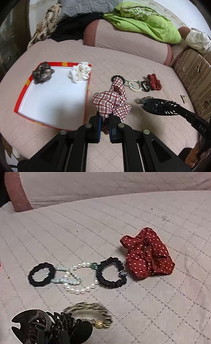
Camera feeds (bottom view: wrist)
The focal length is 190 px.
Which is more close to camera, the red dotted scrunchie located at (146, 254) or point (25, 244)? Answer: The closer one is the red dotted scrunchie located at (146, 254).
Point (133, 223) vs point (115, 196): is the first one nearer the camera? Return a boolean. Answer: True
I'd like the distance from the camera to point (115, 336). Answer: 23.9 cm, roughly.
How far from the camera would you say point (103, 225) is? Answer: It's roughly 43.2 cm from the lens.
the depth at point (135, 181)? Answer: I'd estimate 54.7 cm.
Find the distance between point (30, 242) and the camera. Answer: Depth: 43.1 cm.
